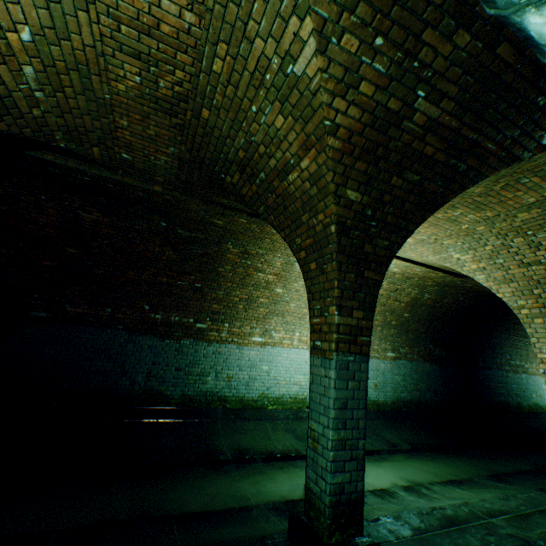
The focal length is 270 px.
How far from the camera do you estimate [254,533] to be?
3164 mm

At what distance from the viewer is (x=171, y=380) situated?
664 centimetres

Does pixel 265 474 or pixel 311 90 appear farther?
pixel 265 474

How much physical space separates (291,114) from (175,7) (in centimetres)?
120

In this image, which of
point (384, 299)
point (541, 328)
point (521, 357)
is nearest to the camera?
point (541, 328)

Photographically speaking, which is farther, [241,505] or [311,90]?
[241,505]

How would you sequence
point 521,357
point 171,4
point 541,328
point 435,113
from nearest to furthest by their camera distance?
point 171,4
point 435,113
point 541,328
point 521,357

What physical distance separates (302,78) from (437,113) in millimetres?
1291

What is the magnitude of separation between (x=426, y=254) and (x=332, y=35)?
17.6 ft

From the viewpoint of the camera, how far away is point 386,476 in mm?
5676

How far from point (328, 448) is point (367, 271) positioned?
6.04 ft

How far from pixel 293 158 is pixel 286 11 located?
3.78 feet

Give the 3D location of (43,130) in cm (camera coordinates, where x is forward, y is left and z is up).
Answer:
(331, 279, 172)

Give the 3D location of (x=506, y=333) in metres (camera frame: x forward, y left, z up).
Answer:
(11.89, -10.16, -2.66)

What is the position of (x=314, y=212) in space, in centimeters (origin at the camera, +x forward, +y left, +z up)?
(304, -46, 68)

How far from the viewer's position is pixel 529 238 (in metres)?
4.70

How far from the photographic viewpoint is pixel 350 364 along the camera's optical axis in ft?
9.41

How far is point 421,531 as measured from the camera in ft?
10.3

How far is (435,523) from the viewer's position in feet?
10.9

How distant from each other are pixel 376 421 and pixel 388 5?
9544 mm

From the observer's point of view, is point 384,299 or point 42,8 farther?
point 384,299

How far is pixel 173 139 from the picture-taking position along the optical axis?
3.62 m

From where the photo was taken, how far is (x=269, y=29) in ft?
6.97
